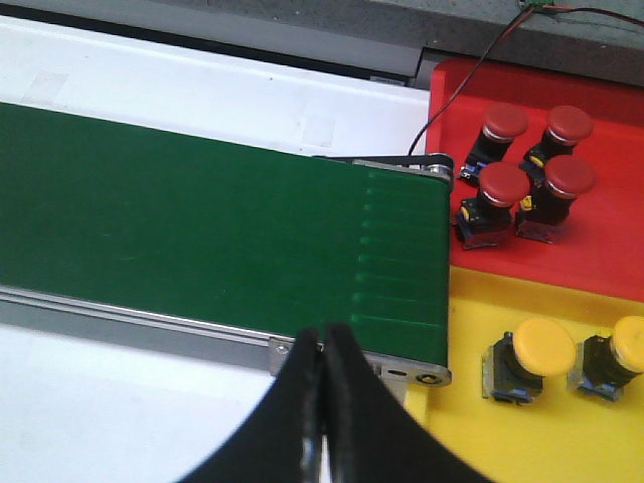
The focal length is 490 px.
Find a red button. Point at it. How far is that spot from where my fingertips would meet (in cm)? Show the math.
Where the fingertips would meet: at (331, 366), depth ≈ 11.7 cm
Red button: at (504, 183), depth ≈ 37.0 cm
Ahead = object depth - fingertip depth = 37.0 - 11.7 = 25.3 cm
Right of the fingertips ≈ 13.5 cm
Down from the fingertips ≈ -6.6 cm
Total distance = √(ahead² + right² + down²) = √(25.3² + 13.5² + (-6.6)²) = 29.4 cm
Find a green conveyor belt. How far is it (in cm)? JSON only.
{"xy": [153, 220], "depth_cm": 34.2}
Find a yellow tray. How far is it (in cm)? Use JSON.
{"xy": [569, 437], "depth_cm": 34.5}
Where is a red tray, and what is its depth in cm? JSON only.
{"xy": [598, 257], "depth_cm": 43.1}
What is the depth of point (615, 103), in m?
0.51
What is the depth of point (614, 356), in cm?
31.9
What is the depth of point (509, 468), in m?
0.33
